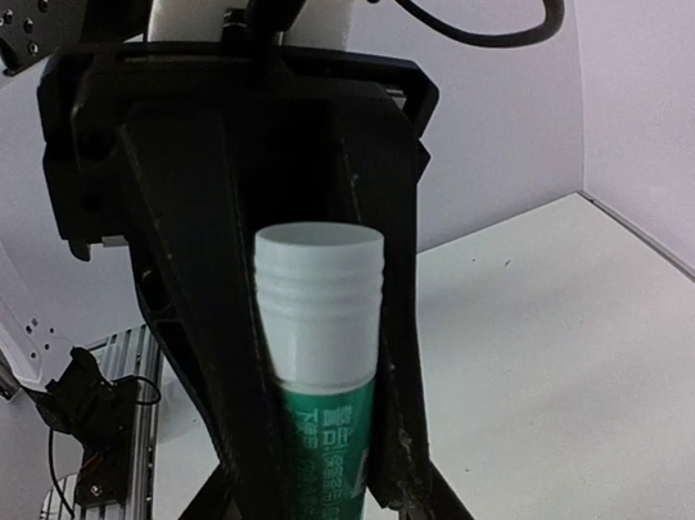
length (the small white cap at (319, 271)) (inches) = 1.0
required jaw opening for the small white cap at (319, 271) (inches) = 0.7
